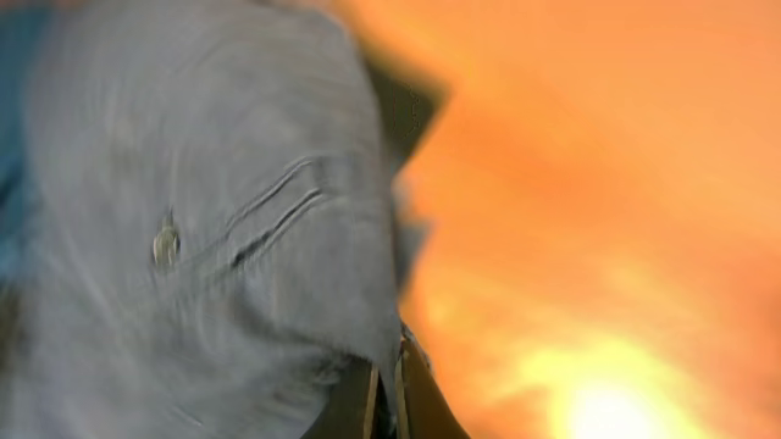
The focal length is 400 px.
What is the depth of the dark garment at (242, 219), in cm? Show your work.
Actual span ≈ 35.0 cm
Edges: (37, 219), (392, 219)
Span in the image = 392 − 37 = 355 px
Distance = focal length × actual span ÷ span in the image = 400 × 35.0 ÷ 355 = 39.4 cm
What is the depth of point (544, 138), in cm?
48.7
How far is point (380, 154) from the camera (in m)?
0.42
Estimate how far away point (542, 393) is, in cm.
41.8
